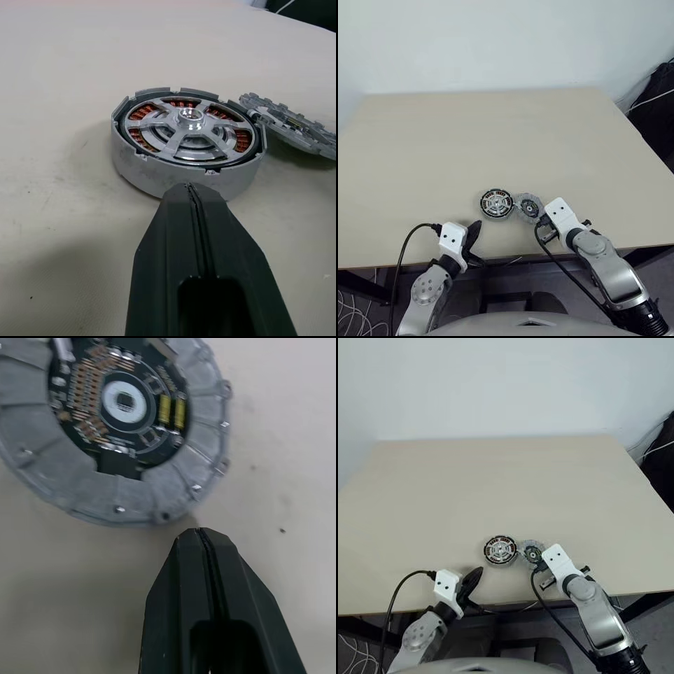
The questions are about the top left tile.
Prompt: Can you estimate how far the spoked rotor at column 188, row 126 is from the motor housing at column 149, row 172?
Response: approximately 40 mm

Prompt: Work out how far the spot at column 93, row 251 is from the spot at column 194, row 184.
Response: approximately 56 mm

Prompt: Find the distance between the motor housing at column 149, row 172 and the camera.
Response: approximately 140 mm

